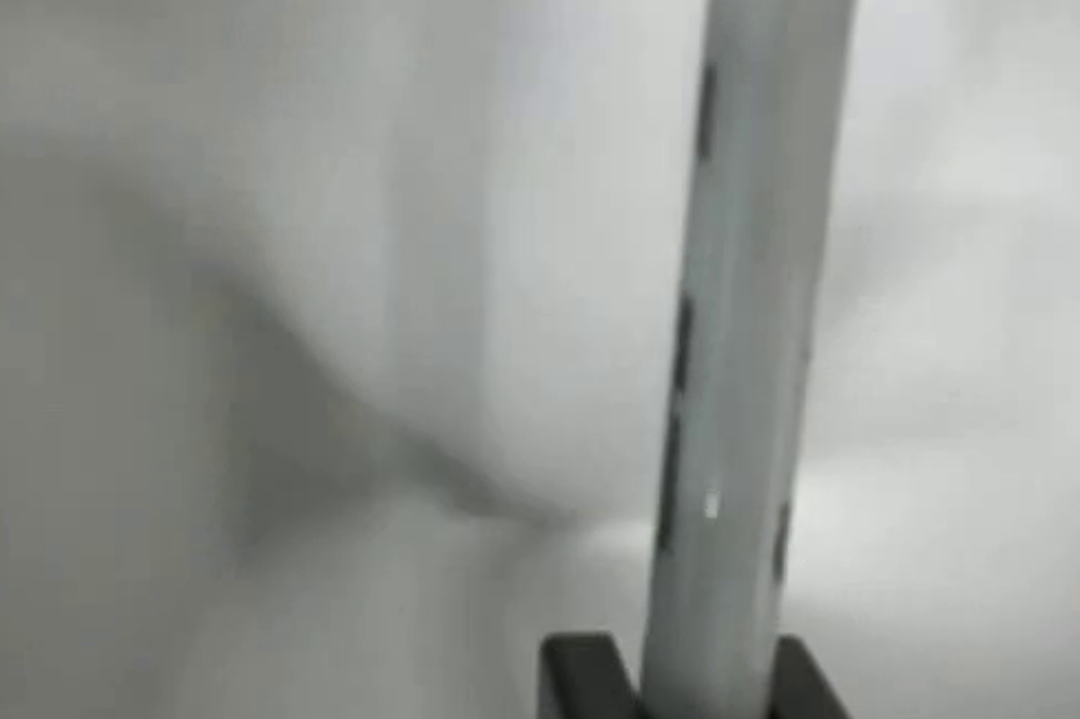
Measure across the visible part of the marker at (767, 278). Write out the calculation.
Physical size: about 1.1 cm
Edges: (682, 268), (818, 284)
Size in the image = sqrt((818 - 682)^2 + (284 - 268)^2) = 137 px
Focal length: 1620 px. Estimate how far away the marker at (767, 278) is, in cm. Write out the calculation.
Distance = focal length * physical size / size in the image = 1620 * 1.1 / 137 = 13.0 cm
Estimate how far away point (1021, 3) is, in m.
0.189
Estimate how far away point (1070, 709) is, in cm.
19.7
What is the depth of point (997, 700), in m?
0.204
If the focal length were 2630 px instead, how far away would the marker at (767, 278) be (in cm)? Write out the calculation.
Distance = focal length * physical size / size in the image = 2630 * 1.1 / 137 = 21.1 cm
